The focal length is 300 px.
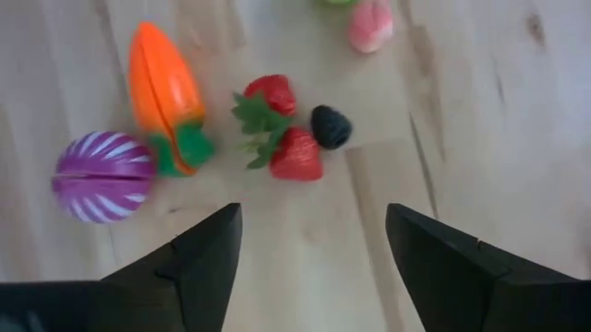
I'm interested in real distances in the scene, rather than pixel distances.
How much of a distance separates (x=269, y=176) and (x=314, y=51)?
9.0 centimetres

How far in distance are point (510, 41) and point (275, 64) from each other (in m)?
0.151

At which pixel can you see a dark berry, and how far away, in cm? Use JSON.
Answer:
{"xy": [330, 126], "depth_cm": 17.8}

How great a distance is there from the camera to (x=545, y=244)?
18.8 centimetres

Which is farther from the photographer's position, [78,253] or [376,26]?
[78,253]

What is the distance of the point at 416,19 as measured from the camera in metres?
0.195

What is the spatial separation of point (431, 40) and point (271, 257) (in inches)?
7.00

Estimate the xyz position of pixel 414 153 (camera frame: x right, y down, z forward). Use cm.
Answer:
(7.7, -0.9, 19.4)

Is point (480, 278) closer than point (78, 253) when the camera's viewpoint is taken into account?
Yes

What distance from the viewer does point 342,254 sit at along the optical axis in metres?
0.196

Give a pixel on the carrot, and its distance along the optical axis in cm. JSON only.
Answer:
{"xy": [167, 92], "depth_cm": 16.9}

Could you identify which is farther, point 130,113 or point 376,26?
point 130,113

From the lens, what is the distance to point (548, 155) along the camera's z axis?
0.610 ft

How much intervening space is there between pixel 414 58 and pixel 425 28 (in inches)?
0.81

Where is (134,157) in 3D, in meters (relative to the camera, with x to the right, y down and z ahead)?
(-0.090, -0.005, 0.169)

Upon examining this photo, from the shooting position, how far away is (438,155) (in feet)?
0.638

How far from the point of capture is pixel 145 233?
0.218m

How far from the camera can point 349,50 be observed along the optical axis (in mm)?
201

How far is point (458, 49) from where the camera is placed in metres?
0.193
